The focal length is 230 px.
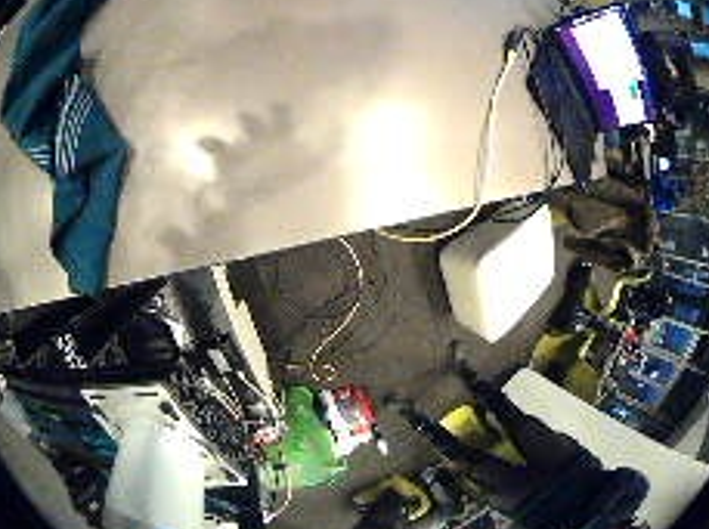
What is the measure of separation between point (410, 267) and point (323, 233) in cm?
92.2

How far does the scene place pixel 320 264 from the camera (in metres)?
0.95

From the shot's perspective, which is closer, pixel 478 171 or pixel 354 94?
pixel 354 94

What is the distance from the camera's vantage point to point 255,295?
2.956ft

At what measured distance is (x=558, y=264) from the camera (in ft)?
5.49

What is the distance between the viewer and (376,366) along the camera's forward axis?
3.959ft

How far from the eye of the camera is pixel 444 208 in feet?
0.90

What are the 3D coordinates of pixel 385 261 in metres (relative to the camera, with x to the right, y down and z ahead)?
(0.141, -0.013, 1.054)

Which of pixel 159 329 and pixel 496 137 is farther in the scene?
pixel 159 329

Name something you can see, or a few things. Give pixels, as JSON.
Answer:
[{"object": "lit monitor", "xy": [602, 66]}]

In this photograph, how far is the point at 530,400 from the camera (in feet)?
4.89

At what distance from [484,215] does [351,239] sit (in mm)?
738

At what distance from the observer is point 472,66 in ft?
0.78

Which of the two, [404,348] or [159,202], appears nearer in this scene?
[159,202]

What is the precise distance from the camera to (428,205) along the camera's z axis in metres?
0.27

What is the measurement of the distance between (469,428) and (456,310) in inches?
44.29

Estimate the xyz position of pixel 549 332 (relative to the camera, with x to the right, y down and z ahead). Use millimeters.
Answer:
(1973, 758, 1889)

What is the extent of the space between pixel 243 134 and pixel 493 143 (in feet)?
1.08
